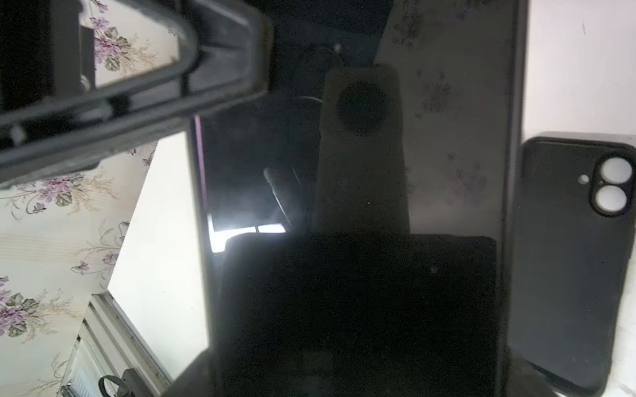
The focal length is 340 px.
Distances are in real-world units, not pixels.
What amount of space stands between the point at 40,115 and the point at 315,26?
0.179 ft

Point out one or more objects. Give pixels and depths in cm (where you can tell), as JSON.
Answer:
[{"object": "spare case", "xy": [575, 266], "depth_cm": 21.3}, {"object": "phone", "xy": [358, 132]}]

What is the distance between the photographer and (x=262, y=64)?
0.071 m

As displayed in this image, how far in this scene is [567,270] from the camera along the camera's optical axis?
215 millimetres

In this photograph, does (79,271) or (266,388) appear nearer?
(266,388)

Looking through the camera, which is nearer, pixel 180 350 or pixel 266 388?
pixel 266 388

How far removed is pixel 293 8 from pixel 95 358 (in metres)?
0.735

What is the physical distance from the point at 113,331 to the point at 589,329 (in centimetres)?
66.4

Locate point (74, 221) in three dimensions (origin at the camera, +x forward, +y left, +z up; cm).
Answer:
(66.4, 42.8, -3.4)

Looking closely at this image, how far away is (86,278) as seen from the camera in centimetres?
69.9

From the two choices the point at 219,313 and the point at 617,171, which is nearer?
the point at 219,313

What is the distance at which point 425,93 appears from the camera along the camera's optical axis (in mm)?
71

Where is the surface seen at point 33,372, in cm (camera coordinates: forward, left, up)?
(67.8, 49.0, -27.9)

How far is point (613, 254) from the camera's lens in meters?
0.201

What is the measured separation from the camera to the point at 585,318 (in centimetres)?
20.6

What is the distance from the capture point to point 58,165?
75 mm

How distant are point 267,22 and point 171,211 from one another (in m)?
0.554

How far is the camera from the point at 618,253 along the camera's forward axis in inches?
7.83
